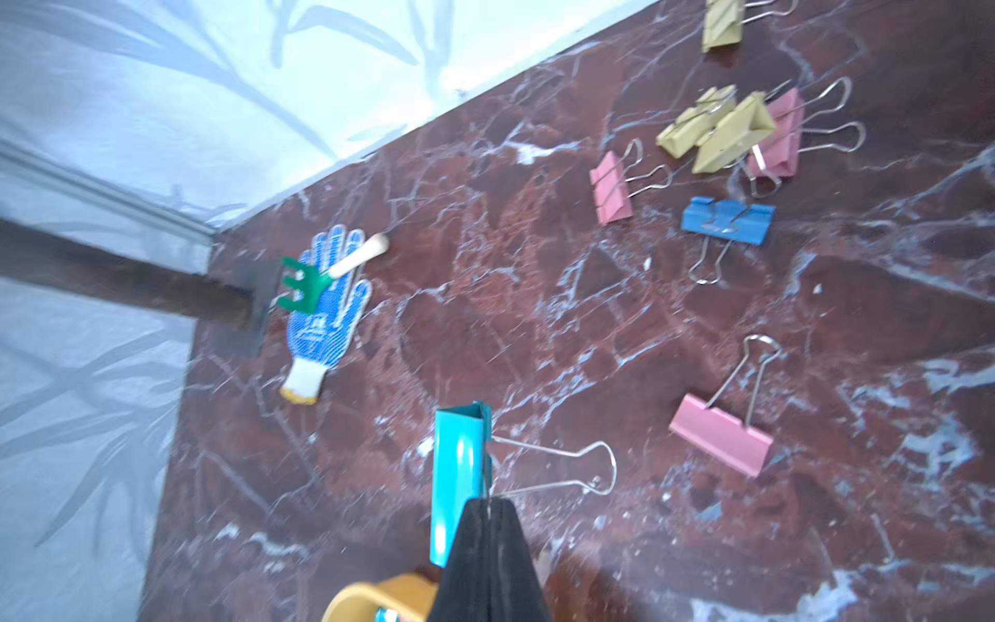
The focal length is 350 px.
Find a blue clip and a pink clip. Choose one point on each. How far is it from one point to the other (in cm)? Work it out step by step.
Blue clip: pixel (734, 221), depth ≈ 23.9 cm
Pink clip: pixel (779, 147), depth ≈ 23.5 cm
Offset in the image plane ≈ 5.3 cm
Depth offset = 23.9 − 23.5 = 0.4 cm
Total distance = √(offset in the image plane² + depth offset²) = √(5.3² + 0.4²) = 5.3 cm
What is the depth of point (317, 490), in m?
0.40
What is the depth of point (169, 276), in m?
0.46
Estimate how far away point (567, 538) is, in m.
0.26
